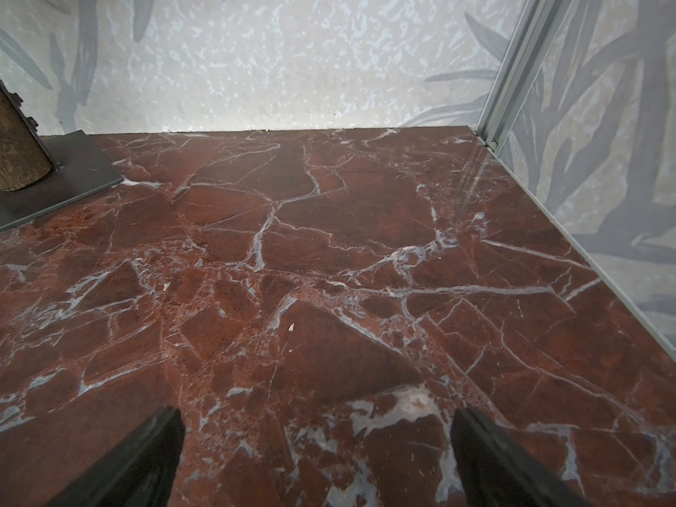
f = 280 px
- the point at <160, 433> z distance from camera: 78 mm
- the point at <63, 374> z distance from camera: 161 mm
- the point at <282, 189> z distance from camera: 297 mm
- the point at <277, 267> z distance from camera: 228 mm
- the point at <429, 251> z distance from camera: 252 mm
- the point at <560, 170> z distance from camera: 362 mm
